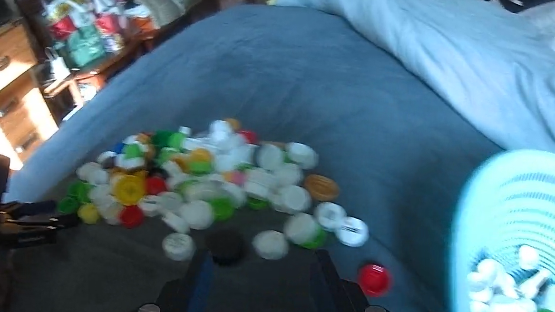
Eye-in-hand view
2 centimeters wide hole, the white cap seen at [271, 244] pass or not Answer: no
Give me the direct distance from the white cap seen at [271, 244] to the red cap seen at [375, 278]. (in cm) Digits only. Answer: 11
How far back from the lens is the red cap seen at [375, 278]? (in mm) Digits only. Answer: 265
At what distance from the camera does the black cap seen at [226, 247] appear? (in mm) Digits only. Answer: 298
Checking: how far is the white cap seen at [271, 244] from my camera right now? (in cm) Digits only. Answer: 29
